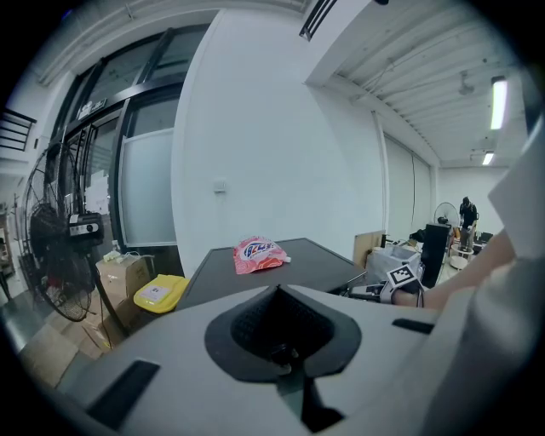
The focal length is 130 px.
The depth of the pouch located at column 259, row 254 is 51.4 cm.
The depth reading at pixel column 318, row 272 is 42.1 cm.
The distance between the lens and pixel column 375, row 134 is 124.2 cm.
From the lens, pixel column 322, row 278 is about 37.6 cm away.
